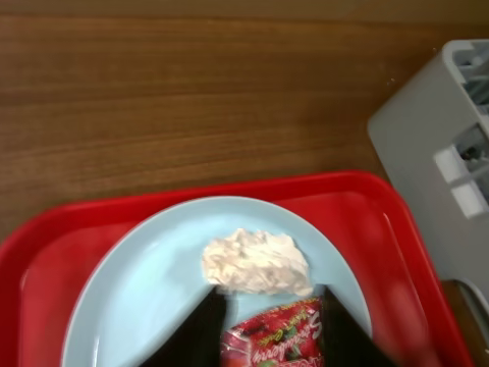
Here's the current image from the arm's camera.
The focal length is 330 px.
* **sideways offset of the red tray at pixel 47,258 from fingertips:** Left: 14.1cm.
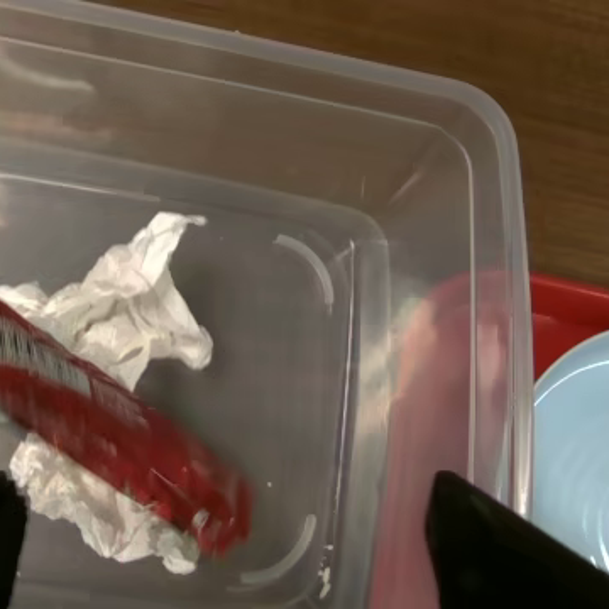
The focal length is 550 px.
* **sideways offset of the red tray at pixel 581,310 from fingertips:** Right: 16.8cm.
